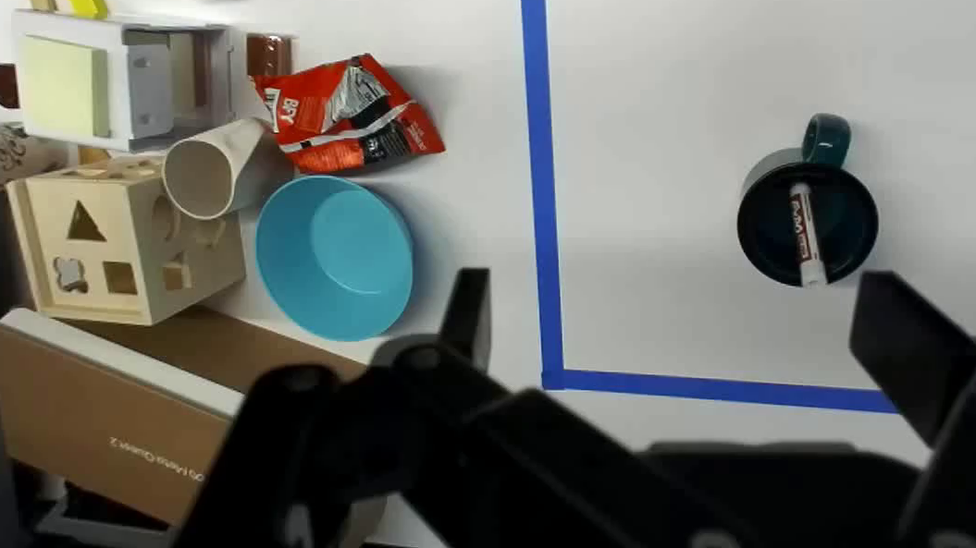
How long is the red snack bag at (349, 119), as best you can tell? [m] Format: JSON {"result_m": 0.145}
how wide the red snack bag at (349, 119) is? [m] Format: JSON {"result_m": 0.100}
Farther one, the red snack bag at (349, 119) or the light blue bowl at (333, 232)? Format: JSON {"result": "light blue bowl"}
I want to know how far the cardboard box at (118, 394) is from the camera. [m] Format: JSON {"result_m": 0.699}
